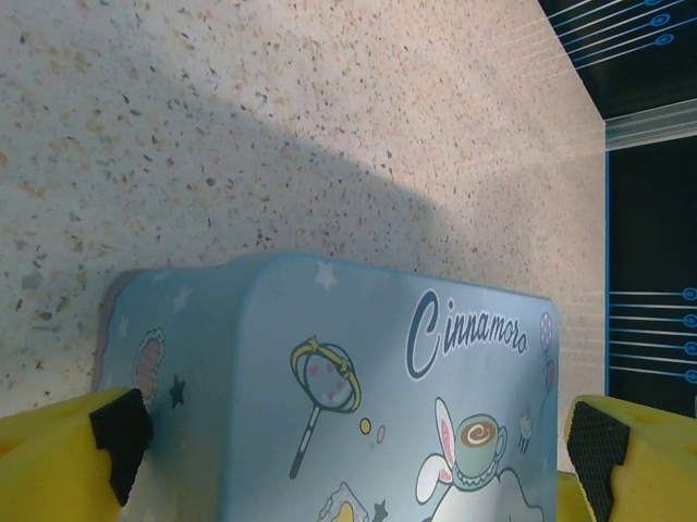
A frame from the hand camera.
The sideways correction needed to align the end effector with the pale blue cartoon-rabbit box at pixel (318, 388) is 7 mm to the left.
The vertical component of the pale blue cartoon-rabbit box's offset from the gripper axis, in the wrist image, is 12 mm up.
